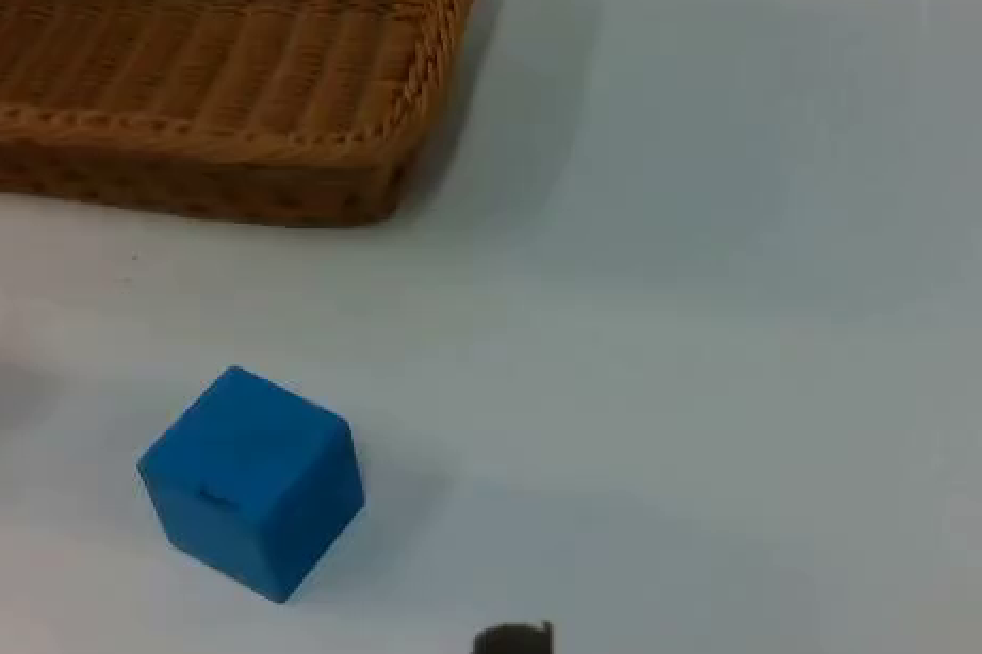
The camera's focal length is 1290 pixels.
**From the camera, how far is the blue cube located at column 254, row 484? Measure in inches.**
16.3 inches

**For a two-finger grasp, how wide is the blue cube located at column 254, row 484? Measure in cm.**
6.8 centimeters

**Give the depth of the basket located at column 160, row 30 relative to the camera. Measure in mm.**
632 millimeters

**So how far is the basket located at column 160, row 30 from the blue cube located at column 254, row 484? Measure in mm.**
309 millimeters

